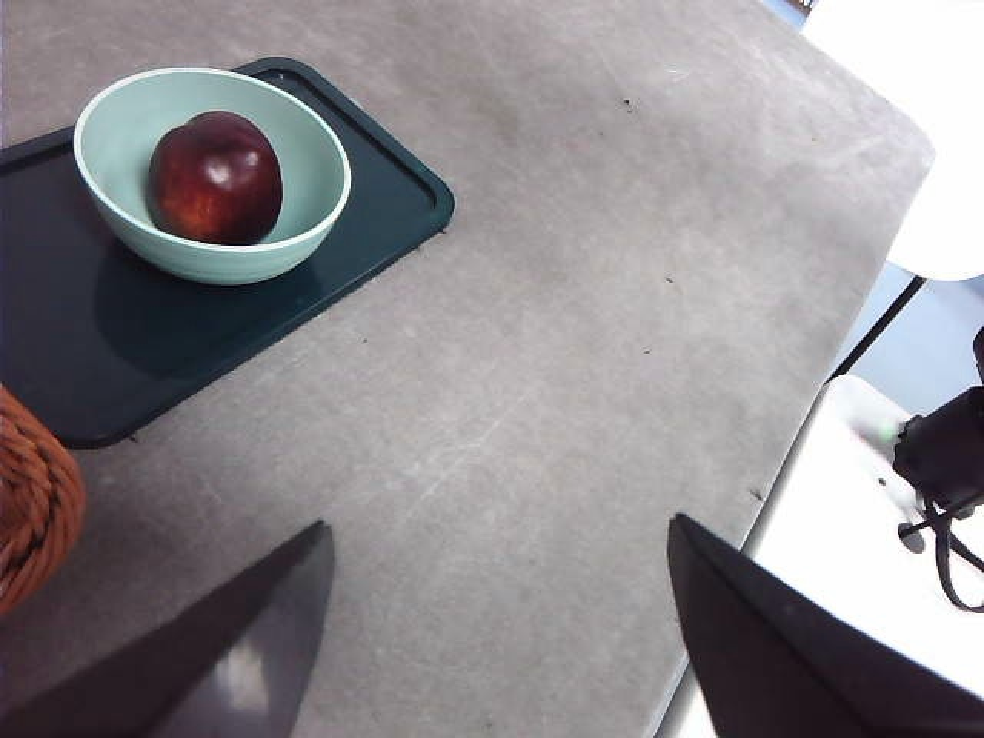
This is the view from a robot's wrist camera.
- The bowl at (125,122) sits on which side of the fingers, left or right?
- Left, judging by the image.
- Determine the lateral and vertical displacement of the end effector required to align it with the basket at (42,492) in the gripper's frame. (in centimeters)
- Aligning the claw with the basket at (42,492) in the gripper's own frame takes 14.8 cm to the left and 4.4 cm down.
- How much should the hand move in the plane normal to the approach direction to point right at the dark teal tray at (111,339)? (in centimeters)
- Move 18.1 cm to the left and 2.8 cm down.
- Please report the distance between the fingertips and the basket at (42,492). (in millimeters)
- 178 mm in a straight line.
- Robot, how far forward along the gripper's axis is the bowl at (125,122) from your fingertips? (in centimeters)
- The bowl at (125,122): 25.6 cm.
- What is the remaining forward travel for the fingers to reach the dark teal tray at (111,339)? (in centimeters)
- Around 20.2 cm to go.
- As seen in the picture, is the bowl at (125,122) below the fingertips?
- No.
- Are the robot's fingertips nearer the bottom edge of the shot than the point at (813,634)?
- No.
